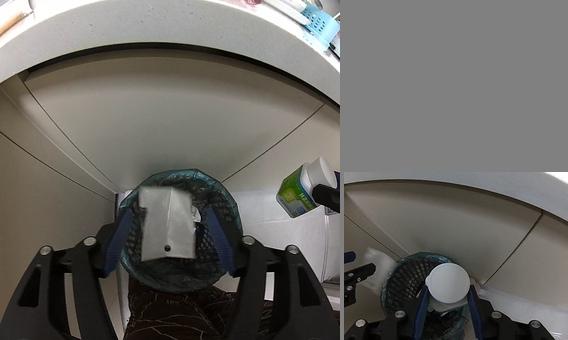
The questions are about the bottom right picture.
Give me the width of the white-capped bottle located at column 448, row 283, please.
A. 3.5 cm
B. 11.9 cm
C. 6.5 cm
A
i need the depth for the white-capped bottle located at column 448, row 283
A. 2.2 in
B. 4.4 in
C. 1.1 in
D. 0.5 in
B
